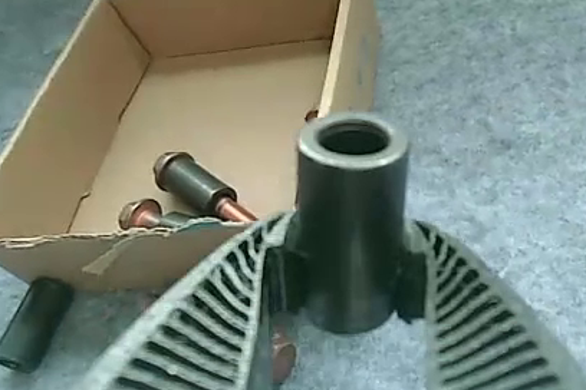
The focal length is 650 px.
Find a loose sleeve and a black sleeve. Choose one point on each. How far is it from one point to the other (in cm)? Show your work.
Loose sleeve: at (30, 326), depth ≈ 26.9 cm
Black sleeve: at (349, 221), depth ≈ 9.9 cm
Gap across the image ≈ 15.9 cm
Depth gap = 26.9 - 9.9 = 17.0 cm
Distance = sqrt(gap across the image^2 + depth gap^2) = sqrt(15.9^2 + 17.0^2) = 23.3 cm
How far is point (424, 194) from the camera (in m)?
0.281
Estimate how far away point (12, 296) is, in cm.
30.1
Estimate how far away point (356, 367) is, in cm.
23.6
